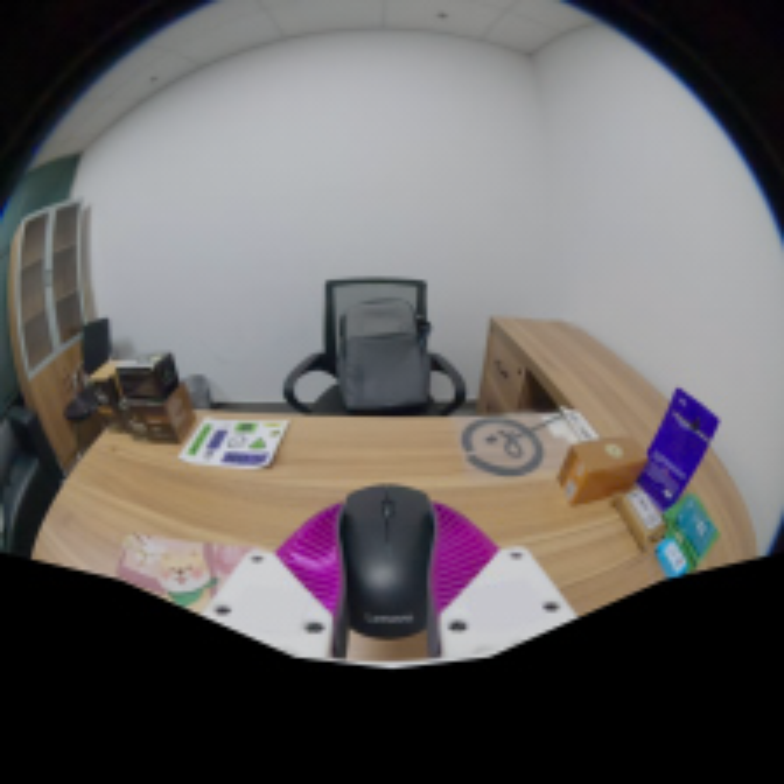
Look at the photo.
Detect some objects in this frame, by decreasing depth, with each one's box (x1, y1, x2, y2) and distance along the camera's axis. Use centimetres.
- black office chair: [284, 276, 466, 416]; 120.1 cm
- gray backpack: [336, 298, 430, 413]; 109.8 cm
- wooden cabinet: [476, 322, 560, 416]; 108.0 cm
- white sticker sheet: [178, 420, 287, 469]; 51.2 cm
- brown cardboard box: [126, 385, 196, 441]; 47.3 cm
- black box: [116, 354, 178, 402]; 42.3 cm
- brown cardboard box: [556, 438, 648, 504]; 36.1 cm

